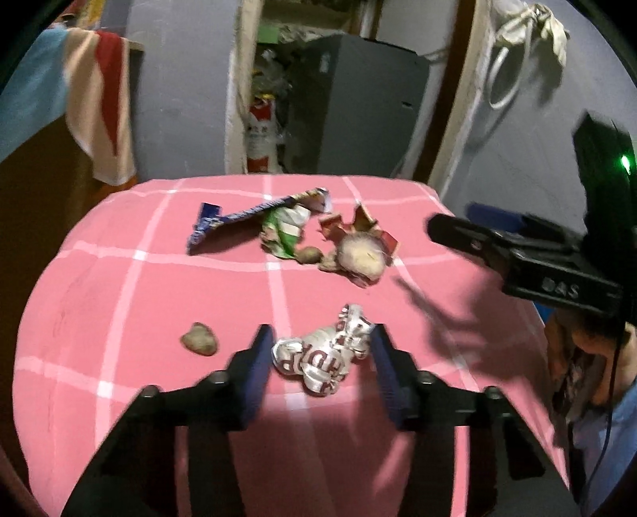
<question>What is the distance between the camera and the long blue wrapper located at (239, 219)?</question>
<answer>0.172m</answer>
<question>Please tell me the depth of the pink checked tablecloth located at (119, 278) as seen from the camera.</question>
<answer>0.126m</answer>
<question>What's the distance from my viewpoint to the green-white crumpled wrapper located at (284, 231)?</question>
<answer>0.181m</answer>
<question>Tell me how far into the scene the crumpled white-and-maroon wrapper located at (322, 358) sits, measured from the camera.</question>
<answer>0.108m</answer>
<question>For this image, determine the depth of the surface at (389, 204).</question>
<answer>0.282m</answer>
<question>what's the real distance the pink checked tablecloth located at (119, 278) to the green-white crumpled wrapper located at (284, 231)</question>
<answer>0.130m</answer>
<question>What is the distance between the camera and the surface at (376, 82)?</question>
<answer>0.779m</answer>
